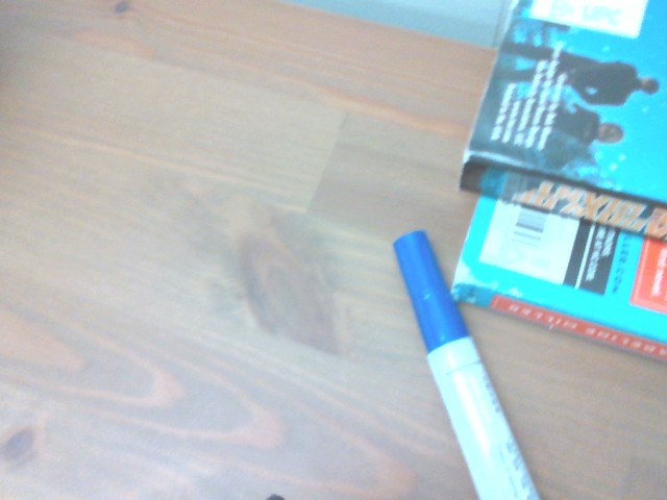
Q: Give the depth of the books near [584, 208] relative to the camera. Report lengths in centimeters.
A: around 21.4 centimetres
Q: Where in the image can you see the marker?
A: [459, 359]
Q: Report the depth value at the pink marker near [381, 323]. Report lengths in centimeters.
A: I'd need a view that shows the pink marker, and this one doesn't.
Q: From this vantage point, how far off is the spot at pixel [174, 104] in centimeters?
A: around 27.3 centimetres
